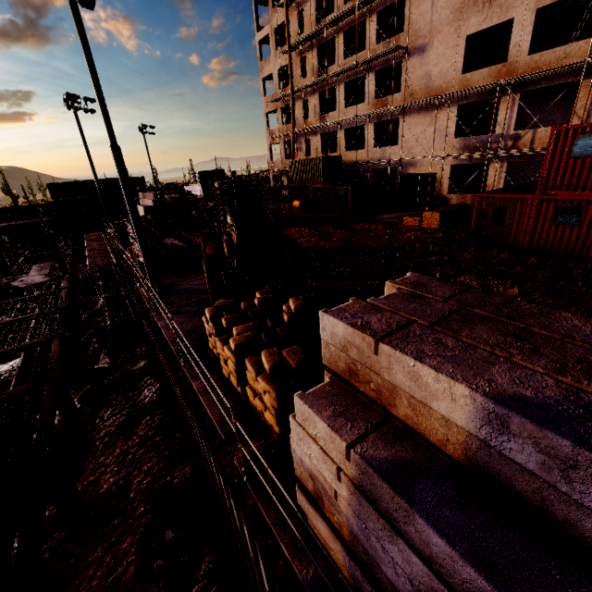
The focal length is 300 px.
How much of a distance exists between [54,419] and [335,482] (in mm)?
13379

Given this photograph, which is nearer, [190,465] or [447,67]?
[190,465]

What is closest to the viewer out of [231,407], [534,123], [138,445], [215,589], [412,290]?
[412,290]

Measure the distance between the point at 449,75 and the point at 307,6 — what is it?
62.3ft

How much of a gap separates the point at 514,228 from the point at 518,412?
15643mm

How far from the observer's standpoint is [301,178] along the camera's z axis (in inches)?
1224

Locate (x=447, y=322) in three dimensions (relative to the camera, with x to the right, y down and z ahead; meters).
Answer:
(1.55, 0.27, 3.03)

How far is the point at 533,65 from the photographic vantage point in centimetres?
1777

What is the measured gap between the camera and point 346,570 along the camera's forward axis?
11.0ft

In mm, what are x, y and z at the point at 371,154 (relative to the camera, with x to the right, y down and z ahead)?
(7410, -13956, 29094)

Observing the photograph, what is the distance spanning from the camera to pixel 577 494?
5.74 ft

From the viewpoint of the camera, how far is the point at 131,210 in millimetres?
11539

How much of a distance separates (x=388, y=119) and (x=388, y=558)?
31.3 m

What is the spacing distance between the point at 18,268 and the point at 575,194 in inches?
1869

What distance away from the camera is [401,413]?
284 centimetres

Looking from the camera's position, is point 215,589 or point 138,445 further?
point 138,445

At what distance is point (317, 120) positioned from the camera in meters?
33.8

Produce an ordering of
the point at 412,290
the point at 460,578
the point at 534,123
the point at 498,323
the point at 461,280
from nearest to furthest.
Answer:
1. the point at 460,578
2. the point at 498,323
3. the point at 412,290
4. the point at 461,280
5. the point at 534,123

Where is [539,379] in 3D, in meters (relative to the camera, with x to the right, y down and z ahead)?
(1.80, 0.62, 2.19)

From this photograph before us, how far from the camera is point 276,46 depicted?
36125 mm

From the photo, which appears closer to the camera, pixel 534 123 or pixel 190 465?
pixel 190 465

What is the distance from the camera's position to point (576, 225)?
1227 cm

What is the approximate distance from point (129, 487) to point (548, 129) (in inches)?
1136
